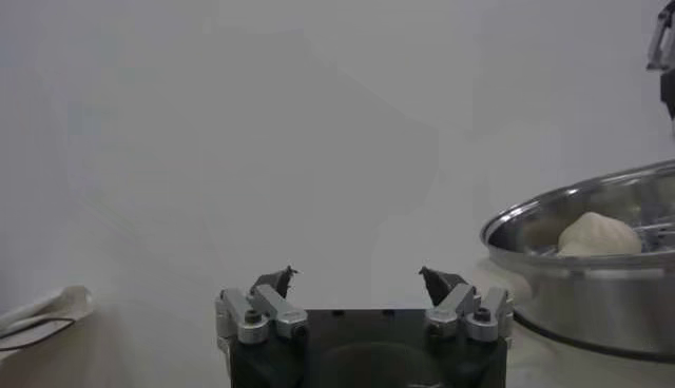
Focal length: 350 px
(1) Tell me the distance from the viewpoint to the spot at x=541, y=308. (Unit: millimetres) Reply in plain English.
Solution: I'd say 278 mm.
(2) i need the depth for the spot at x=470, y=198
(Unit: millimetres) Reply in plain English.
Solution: It's roughly 657 mm from the lens.
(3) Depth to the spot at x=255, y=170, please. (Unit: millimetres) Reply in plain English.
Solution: Roughly 628 mm from the viewpoint.
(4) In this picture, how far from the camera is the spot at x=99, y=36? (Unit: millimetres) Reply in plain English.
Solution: Close to 591 mm.
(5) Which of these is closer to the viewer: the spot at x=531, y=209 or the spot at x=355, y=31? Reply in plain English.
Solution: The spot at x=531, y=209 is nearer the lens.
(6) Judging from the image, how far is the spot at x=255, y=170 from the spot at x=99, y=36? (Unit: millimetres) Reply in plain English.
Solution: About 349 mm apart.
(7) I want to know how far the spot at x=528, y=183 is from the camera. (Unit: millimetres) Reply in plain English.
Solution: Maybe 660 mm.
